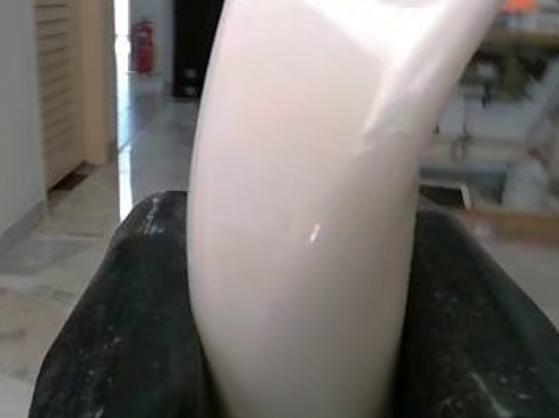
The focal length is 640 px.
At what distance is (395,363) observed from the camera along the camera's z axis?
0.208ft

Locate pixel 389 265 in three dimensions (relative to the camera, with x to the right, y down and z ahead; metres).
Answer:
(0.009, 0.005, 0.057)

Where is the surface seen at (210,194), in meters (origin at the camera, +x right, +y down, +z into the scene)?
(-0.006, -0.001, 0.058)

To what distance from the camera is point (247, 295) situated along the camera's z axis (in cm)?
5.7

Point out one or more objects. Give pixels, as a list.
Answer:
- dustpan handle [330, 202]

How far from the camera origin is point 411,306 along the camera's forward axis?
6.5 centimetres

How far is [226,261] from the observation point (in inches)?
2.27

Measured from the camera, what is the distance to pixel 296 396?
59mm

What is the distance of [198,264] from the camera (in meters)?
0.059

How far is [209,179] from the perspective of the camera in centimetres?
5.8

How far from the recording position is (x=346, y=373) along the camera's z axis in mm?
59
